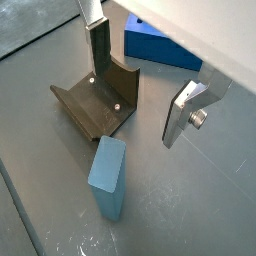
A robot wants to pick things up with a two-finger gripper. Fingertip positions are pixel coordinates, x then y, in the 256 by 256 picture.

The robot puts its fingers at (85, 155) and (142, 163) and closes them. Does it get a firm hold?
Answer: Yes

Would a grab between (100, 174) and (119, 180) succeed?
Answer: No

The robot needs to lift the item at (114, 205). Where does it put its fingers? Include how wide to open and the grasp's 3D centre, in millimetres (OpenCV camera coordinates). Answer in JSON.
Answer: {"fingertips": [[89, 170], [131, 185]], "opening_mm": 49, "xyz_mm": [-17, 41, 172]}

